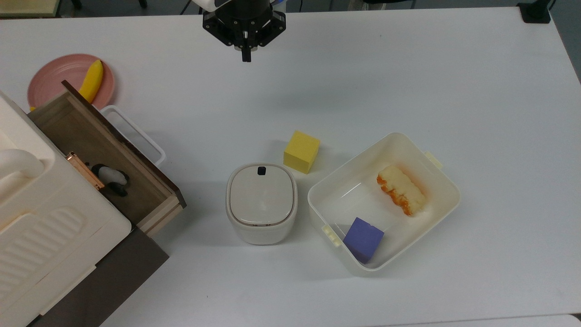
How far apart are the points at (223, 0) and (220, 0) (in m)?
0.005
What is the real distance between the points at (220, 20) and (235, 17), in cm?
4.8
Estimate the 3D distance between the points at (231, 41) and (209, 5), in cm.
16.4
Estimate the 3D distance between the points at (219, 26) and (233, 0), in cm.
9.9
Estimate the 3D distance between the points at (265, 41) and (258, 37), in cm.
1.3
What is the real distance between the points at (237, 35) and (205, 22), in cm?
5.1
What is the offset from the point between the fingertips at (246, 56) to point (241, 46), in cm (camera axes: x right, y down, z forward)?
-0.3, -0.4, -4.4
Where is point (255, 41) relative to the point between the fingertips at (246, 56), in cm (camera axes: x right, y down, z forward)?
2.0, -1.2, -4.5
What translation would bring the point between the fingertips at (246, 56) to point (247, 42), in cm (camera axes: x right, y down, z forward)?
0.8, -0.9, -5.2
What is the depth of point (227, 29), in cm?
64.0
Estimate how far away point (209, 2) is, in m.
0.47
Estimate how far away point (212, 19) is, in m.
0.60
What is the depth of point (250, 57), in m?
0.68
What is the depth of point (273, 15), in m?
0.60
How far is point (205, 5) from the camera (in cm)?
47.5
